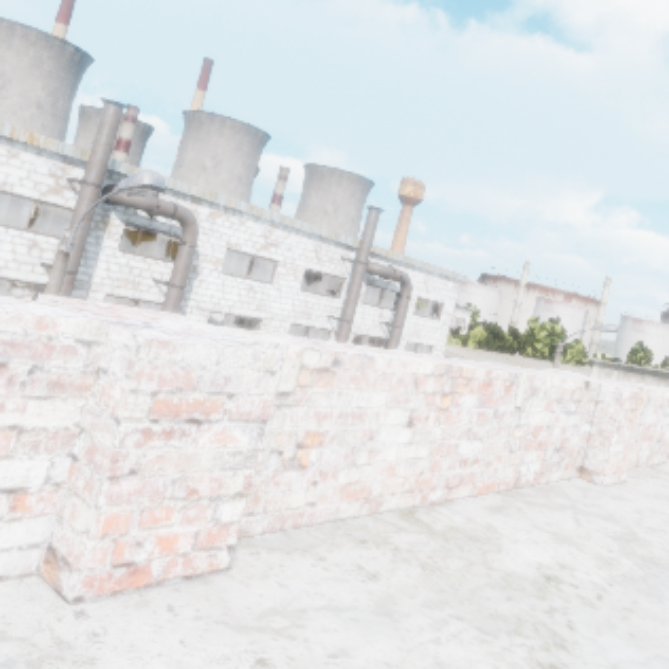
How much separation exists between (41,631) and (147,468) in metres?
0.48

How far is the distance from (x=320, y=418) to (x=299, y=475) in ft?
0.84

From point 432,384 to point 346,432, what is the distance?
690 millimetres

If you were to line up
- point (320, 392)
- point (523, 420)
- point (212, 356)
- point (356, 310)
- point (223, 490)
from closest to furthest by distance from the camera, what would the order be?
point (212, 356), point (223, 490), point (320, 392), point (523, 420), point (356, 310)

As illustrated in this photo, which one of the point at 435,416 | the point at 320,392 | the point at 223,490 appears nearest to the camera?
the point at 223,490

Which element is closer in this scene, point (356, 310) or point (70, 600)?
point (70, 600)

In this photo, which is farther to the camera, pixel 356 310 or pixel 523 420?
pixel 356 310

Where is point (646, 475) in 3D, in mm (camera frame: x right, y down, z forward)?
(3042, 1335, 6582)

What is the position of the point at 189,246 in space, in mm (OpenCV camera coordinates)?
(-5035, -3209, 24226)

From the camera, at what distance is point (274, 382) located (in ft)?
8.38

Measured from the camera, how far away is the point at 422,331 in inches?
1506

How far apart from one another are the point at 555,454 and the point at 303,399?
2936 millimetres

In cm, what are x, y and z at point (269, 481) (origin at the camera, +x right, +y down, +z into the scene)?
(-25, 59, 297)

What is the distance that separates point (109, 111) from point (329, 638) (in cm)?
2134

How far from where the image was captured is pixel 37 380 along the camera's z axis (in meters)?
2.12

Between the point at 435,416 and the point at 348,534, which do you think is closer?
the point at 348,534

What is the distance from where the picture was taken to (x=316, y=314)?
104 ft

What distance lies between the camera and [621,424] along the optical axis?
5616mm

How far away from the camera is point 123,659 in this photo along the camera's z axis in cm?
198

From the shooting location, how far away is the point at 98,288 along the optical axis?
2358cm

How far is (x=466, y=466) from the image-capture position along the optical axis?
13.8 feet

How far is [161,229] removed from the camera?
24.7 meters

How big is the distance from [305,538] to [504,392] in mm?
1845
